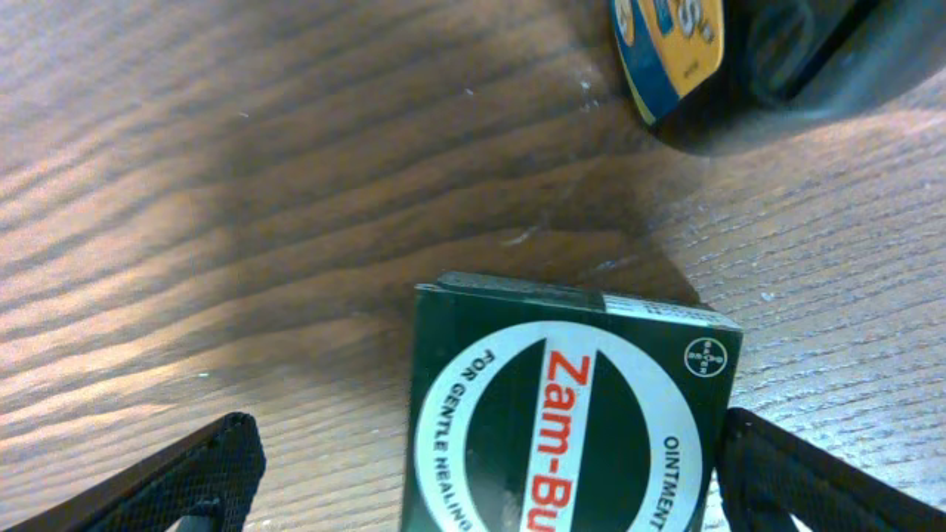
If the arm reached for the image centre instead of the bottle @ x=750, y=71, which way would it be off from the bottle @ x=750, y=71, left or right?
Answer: Left.
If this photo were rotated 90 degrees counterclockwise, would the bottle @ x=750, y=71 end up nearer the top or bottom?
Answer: Top.
